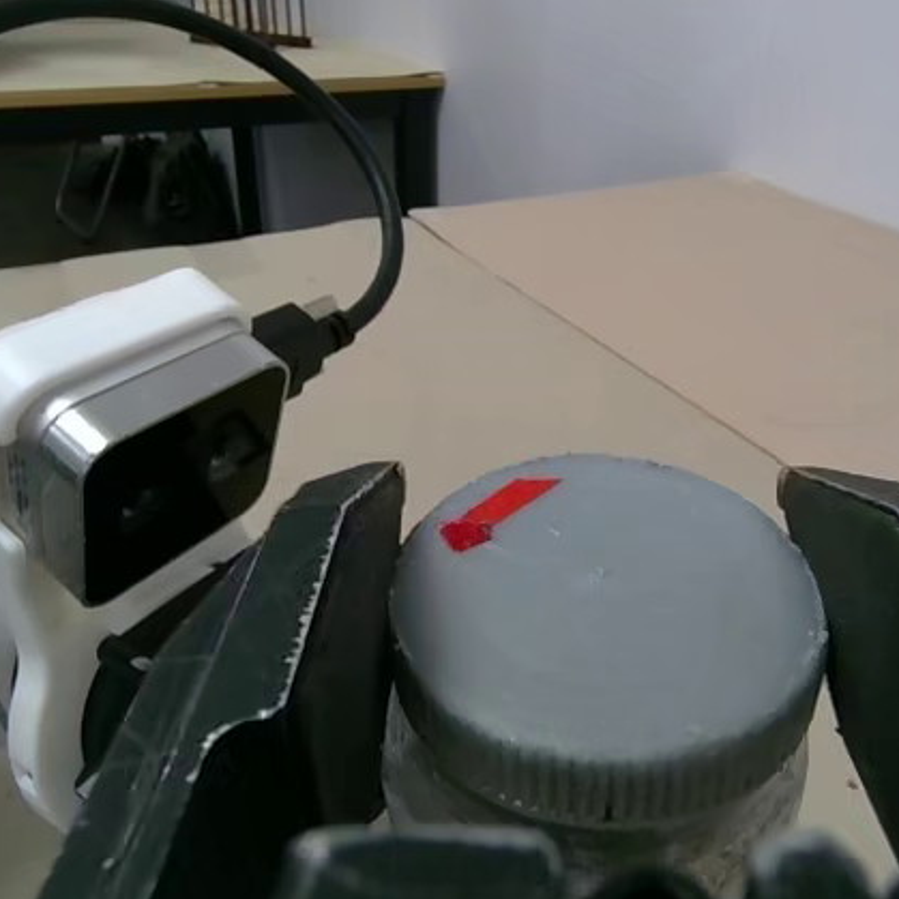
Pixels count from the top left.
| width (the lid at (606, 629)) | 4.2 cm |
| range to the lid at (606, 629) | 8.2 cm |
